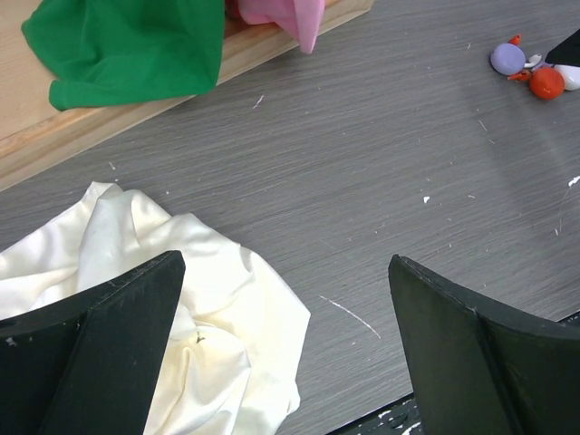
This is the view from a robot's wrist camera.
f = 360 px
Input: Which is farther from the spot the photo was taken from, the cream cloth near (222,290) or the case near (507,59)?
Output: The case.
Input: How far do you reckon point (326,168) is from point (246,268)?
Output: 0.172 m.
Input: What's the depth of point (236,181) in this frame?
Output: 0.405 m.
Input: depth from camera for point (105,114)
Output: 0.358 m.
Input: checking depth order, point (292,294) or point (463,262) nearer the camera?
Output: Point (292,294).
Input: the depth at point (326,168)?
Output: 0.429 m.
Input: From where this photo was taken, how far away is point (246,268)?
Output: 0.324 m.
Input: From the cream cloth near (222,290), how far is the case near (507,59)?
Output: 0.514 m.
